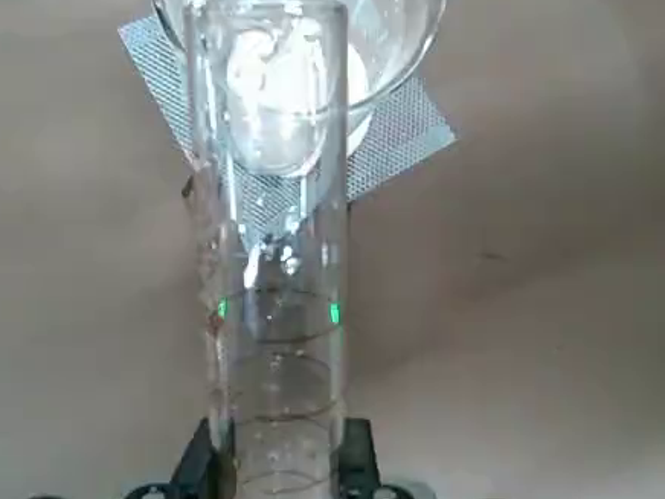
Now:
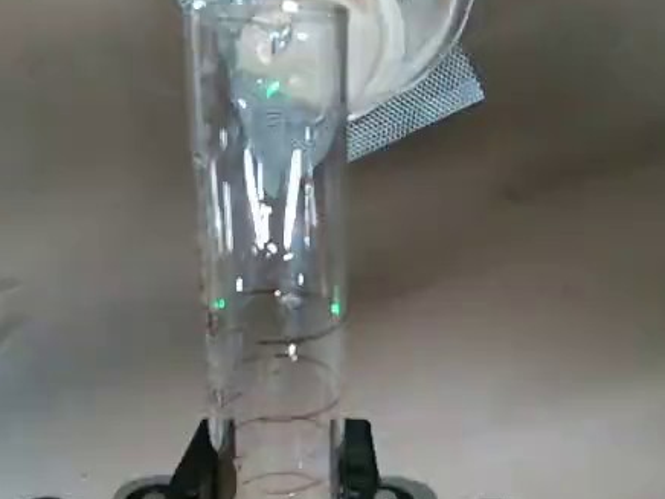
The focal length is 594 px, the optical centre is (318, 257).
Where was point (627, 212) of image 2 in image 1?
[607, 262]
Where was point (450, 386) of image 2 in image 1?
[454, 468]
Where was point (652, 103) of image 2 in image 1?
[611, 153]
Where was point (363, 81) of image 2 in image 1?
hidden
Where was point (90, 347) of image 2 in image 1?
[47, 461]
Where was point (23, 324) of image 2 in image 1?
out of view
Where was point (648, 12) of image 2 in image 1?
[593, 71]
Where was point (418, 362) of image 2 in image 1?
[416, 443]
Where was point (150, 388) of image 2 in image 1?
out of view
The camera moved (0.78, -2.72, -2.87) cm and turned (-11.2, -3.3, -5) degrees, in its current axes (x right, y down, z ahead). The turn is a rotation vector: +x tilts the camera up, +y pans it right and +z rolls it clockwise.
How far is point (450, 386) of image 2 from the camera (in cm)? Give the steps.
Same point in image 1: (454, 468)
Lens distortion: small
Without the rotation = (454, 468) rotated by (11.2, 3.3, 5) degrees = (469, 358)
Shift in y = 358 - 386 = -28 px
Pixels from centre = 358 - 257 = 101 px
Depth = (focal length × move down - pixels from centre × move ahead) / shift = (594 × (-2.72) - 101 × (-2.87)) / (-28) = (-1615.68 - (-289.87)) / (-28) = -1325.81 / (-28) = 47.4 cm
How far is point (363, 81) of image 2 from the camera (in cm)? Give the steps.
Same point in image 1: hidden, so can't triangulate
Estimated depth ≈ 30.6 cm
